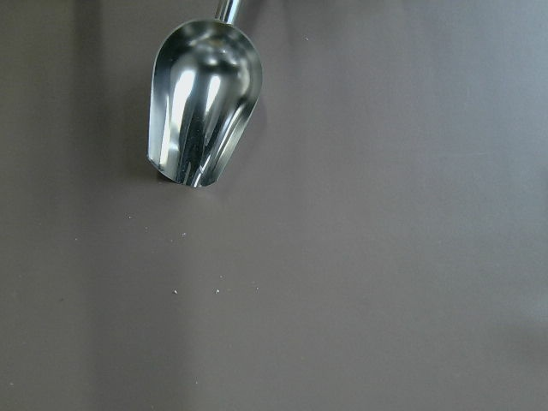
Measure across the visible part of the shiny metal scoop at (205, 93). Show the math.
Real size: about 14.6 cm
Edges: (199, 185), (211, 20)
Size in the image = sqrt((211 - 199)^2 + (185 - 20)^2) = 165 px
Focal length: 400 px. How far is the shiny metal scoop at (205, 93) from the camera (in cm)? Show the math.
Depth = focal length * real size / size in the image = 400 * 14.6 / 165 = 35.4 cm
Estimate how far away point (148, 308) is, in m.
0.37
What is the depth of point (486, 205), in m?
0.39
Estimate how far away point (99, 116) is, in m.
0.38
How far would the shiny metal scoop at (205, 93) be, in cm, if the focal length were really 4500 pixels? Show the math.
Depth = focal length * real size / size in the image = 4500 * 14.6 / 165 = 398.2 cm
